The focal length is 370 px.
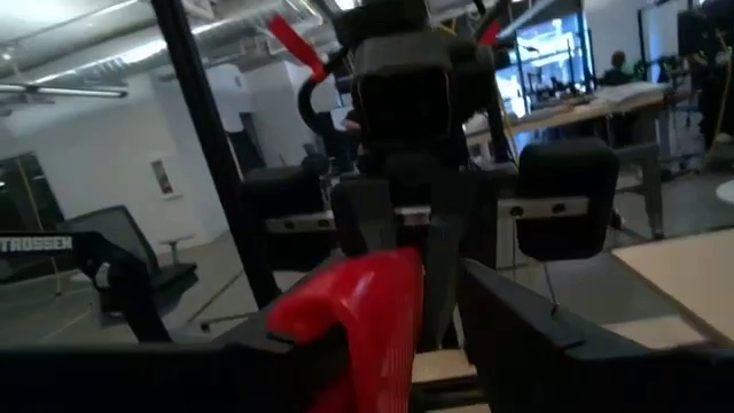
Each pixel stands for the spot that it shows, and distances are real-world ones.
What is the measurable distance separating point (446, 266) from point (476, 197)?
0.157 feet

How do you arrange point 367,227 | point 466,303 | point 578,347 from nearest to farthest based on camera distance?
point 578,347
point 466,303
point 367,227

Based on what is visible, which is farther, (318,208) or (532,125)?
(532,125)

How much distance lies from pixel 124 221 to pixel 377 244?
2859mm

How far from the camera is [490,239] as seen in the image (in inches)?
7.72

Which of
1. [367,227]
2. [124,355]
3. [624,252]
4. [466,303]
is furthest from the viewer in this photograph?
[624,252]

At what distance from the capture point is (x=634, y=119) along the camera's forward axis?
8.241ft

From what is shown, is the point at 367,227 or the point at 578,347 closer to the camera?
the point at 578,347

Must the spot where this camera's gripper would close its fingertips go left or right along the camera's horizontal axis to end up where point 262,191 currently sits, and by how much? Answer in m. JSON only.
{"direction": "left", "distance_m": 0.073}

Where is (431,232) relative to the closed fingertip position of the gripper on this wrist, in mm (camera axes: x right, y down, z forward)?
(17, -7, 55)

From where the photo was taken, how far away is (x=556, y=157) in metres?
0.189

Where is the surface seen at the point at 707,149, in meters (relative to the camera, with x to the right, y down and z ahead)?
(3.120, -0.530, 3.398)

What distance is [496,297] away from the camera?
0.081 meters

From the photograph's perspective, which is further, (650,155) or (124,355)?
(650,155)

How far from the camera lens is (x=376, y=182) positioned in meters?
0.196

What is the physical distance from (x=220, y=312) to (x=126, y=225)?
3.955 feet

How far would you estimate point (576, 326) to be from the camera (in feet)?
0.215

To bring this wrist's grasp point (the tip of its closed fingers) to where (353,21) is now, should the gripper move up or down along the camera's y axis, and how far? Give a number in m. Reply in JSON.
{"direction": "up", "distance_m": 0.140}

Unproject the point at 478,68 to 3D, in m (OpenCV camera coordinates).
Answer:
(0.057, -0.073, 0.195)

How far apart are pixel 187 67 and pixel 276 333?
62.7cm

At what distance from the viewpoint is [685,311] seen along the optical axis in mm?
788

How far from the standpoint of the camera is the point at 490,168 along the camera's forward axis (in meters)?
0.195

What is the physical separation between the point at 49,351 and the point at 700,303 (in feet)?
3.519

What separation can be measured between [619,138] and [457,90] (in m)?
2.991

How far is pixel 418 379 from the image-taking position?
76.9 centimetres

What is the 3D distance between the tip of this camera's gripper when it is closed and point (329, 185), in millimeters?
120

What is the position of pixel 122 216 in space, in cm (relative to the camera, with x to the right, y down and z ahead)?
(-168.0, 6.3, 249.2)
